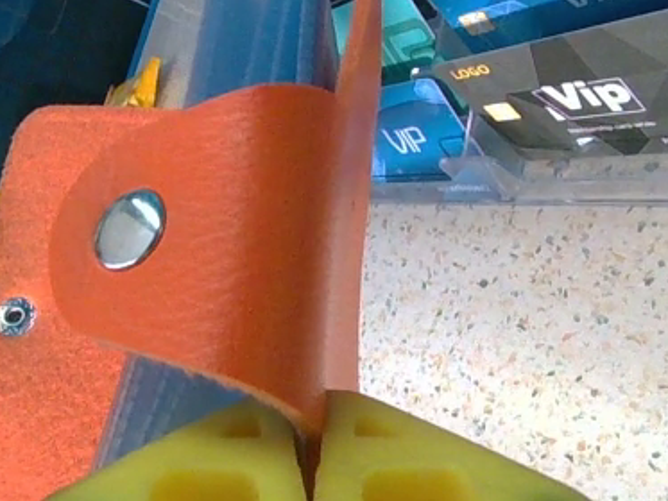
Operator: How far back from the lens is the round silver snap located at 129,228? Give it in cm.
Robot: approx. 8.2 centimeters
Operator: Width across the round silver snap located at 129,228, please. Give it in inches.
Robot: approx. 0.4 inches
